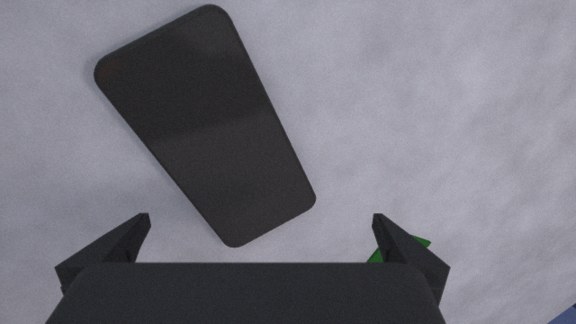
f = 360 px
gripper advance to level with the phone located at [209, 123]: 3.6cm.
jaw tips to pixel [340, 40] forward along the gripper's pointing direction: 6.4cm.
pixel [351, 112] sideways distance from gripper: Right 5.3cm.
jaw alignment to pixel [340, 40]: Right 4.2cm, then up 7.2cm.
